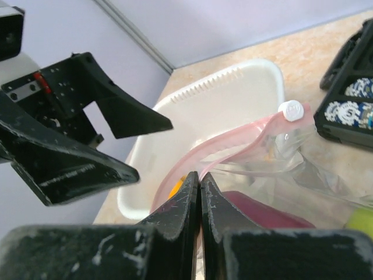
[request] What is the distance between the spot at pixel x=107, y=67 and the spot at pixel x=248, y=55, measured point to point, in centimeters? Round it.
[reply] Somewhere around 49 cm.
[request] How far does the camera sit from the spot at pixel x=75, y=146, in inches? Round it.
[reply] 8 in.
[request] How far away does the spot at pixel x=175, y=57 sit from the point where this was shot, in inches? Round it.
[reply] 39 in.
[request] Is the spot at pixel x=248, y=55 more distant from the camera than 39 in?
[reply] No.
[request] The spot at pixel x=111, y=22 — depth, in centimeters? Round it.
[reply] Close to 92 cm.
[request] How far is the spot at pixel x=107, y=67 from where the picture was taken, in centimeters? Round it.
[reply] Maybe 90 cm.
